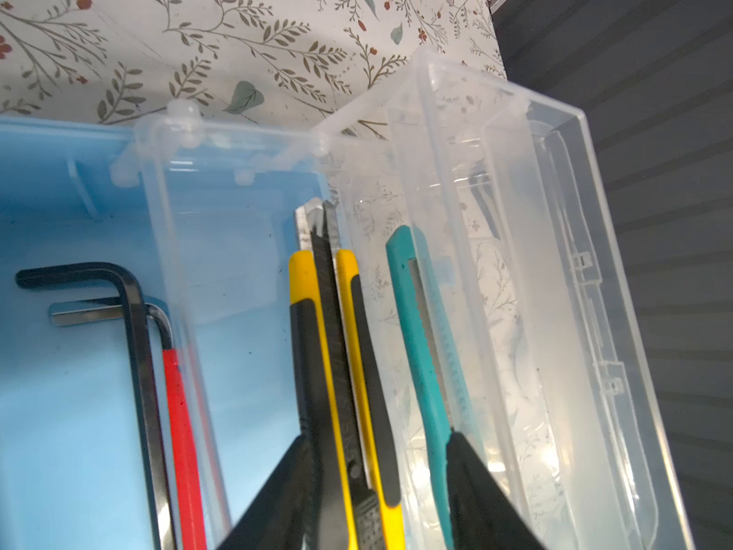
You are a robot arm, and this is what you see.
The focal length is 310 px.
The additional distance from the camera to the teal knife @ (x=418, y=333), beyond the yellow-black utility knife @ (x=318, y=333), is 3.3 centimeters.
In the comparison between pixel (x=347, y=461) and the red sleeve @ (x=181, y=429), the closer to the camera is pixel (x=347, y=461).
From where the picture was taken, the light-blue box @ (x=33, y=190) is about 13.4 centimeters away.
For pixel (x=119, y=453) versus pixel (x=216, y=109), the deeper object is pixel (x=216, y=109).
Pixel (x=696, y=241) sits 36.3 centimeters from the camera.
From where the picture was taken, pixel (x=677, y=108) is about 35.6 centimeters away.
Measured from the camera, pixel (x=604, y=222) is 15.3 centimeters away.
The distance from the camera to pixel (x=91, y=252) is 16.4 centimeters.
